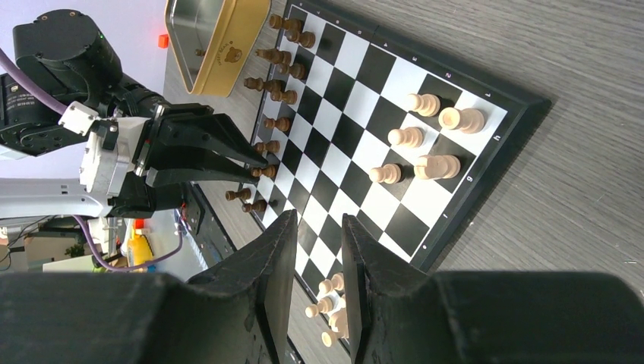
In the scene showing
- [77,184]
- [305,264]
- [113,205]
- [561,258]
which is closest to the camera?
[561,258]

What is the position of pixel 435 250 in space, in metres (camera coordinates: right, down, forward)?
(0.084, 0.051, 0.247)

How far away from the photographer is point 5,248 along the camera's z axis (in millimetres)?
825

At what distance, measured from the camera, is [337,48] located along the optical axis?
30.5 centimetres

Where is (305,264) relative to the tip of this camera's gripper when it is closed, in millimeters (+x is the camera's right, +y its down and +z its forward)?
(-17, 75, 219)

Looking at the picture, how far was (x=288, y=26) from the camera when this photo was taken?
1.100 feet

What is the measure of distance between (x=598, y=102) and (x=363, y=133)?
16.0cm

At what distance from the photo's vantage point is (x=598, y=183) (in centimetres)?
18.3

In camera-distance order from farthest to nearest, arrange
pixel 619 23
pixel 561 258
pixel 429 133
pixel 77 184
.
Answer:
pixel 77 184
pixel 429 133
pixel 561 258
pixel 619 23

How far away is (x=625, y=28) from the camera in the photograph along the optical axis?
17.0 centimetres

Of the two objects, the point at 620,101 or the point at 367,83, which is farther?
the point at 367,83

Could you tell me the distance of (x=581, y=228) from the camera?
0.622ft

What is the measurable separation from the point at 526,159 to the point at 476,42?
0.289ft

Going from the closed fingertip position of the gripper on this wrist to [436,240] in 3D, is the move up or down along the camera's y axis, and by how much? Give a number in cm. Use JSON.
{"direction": "down", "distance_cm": 2.6}

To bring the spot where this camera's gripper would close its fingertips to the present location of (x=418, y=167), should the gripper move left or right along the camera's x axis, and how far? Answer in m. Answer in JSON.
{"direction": "right", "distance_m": 0.062}

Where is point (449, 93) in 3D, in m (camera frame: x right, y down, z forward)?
(0.087, -0.062, 0.227)

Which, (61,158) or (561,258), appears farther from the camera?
(61,158)

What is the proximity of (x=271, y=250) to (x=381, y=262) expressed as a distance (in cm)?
3.2

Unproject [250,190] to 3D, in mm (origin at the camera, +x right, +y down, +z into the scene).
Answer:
(-100, 11, 450)

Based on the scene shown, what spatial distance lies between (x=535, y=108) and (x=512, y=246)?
91mm

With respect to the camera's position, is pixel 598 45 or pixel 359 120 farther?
pixel 359 120

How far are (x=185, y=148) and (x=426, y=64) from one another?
0.262 m

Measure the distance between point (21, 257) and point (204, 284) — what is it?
111.6cm

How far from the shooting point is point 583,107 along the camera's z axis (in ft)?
0.605

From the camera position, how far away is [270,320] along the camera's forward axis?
8.4 cm

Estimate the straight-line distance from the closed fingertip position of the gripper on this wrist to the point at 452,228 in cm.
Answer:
13.1

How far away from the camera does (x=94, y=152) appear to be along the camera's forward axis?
26.0 centimetres
